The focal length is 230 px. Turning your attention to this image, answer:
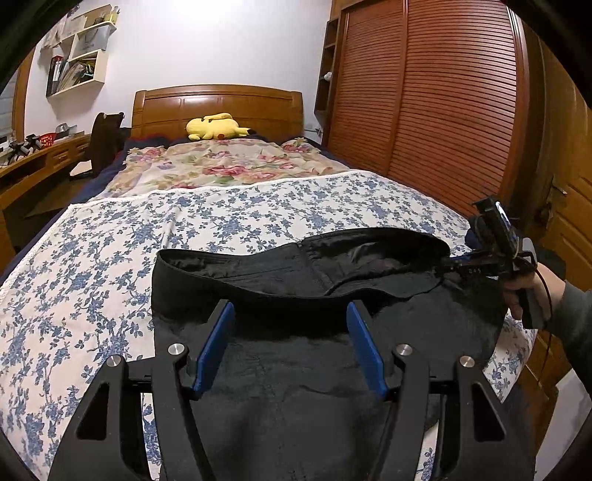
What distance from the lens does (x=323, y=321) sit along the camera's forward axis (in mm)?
241

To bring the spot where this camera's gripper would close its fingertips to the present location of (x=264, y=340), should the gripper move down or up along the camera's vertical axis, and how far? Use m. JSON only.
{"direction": "down", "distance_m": 0.056}

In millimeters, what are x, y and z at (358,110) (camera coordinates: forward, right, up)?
(1234, 438, 904)

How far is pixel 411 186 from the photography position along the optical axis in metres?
0.993

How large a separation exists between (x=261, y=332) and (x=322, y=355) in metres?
0.067

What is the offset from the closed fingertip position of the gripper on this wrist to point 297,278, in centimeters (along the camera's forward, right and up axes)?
(17.8, 1.0, -0.4)

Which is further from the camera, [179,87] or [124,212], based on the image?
[179,87]

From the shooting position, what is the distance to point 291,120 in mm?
1725

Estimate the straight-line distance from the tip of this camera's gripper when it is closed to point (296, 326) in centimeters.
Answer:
11.4

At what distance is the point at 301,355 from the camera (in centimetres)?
20.9

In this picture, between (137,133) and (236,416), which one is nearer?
(236,416)

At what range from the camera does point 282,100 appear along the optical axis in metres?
1.626

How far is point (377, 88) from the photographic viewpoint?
1035mm

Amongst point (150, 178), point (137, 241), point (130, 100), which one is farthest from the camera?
point (130, 100)

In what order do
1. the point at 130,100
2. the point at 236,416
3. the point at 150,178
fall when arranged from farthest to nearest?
the point at 130,100 > the point at 150,178 > the point at 236,416

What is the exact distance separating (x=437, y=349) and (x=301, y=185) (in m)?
0.673

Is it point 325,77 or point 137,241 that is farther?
point 325,77

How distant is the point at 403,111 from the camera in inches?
36.22

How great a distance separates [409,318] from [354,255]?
0.128m

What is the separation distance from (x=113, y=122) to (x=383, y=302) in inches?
60.07

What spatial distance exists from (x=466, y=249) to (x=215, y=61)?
2.007 meters

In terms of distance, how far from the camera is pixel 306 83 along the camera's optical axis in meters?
1.638

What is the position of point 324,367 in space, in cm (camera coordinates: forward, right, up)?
(19.7, 3.2, -11.2)

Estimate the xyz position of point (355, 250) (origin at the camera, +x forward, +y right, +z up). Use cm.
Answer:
(34.5, 10.0, -0.1)

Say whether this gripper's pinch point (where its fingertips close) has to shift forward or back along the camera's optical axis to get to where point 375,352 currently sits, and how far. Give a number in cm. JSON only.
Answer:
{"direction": "back", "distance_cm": 5.6}

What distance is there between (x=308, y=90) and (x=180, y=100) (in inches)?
43.14

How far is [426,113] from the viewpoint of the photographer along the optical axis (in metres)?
0.797
